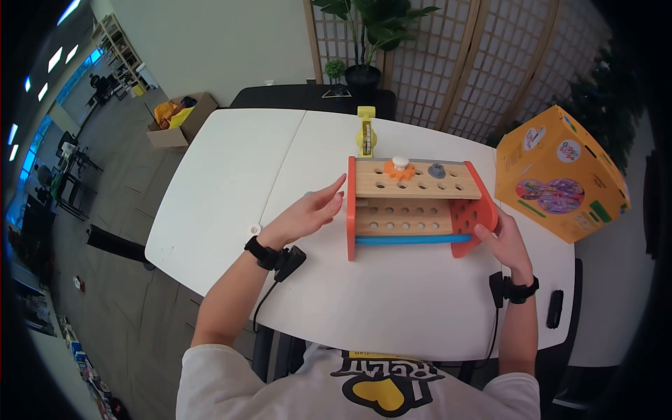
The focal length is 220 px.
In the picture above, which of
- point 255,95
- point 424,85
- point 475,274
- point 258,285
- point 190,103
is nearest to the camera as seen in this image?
point 258,285

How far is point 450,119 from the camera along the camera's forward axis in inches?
44.57

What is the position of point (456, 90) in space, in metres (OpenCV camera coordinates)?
(0.692, -0.645, 0.934)

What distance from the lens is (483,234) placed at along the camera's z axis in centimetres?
27.9

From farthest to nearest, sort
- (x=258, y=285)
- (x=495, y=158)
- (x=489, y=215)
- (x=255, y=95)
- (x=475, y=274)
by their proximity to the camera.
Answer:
1. (x=255, y=95)
2. (x=495, y=158)
3. (x=475, y=274)
4. (x=258, y=285)
5. (x=489, y=215)

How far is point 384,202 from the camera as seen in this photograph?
1.534 ft

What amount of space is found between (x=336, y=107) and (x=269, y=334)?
1.106 meters

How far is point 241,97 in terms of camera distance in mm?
1231

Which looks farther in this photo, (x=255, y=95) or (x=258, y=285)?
(x=255, y=95)

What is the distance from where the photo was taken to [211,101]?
4.745 ft

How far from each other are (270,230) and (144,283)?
180.0 centimetres

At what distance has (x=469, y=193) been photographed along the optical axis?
1.030 feet

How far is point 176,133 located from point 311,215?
1.653 meters

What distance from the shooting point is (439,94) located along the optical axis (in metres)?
1.002

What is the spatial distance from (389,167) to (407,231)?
16.2 cm

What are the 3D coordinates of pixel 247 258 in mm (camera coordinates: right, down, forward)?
(-139, 88, 324)

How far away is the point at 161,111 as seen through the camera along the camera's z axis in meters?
1.429

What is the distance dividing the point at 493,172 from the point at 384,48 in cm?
80.0

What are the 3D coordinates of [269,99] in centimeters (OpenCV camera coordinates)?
(-40.9, -67.8, 122.8)

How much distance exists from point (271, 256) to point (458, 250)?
383mm

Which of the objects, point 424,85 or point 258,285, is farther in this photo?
point 424,85

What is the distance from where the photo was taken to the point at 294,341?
0.594m

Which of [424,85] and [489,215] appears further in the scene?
[424,85]
